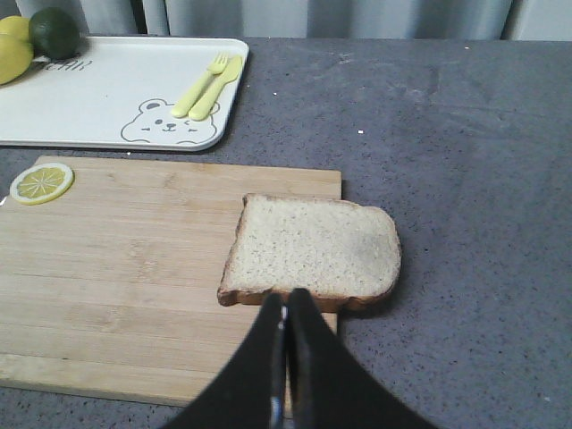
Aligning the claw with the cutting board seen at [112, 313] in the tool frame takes 13.6 centimetres left and 12.7 centimetres down.
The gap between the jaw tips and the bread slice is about 24.3 centimetres.
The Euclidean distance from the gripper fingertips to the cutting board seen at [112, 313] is 26.6 centimetres.
